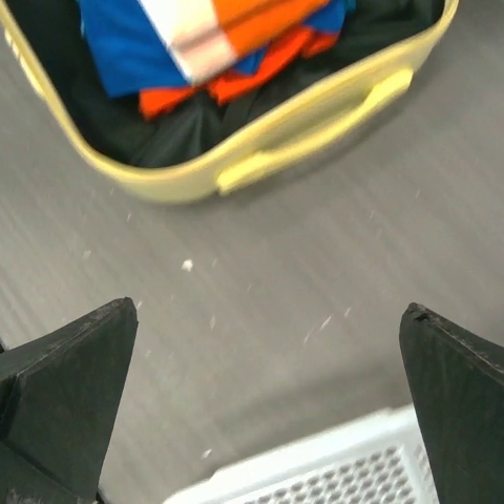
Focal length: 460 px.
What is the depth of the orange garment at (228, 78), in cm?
48.2
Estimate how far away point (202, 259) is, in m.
0.471
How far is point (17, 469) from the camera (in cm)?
8.1
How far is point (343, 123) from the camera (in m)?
0.419
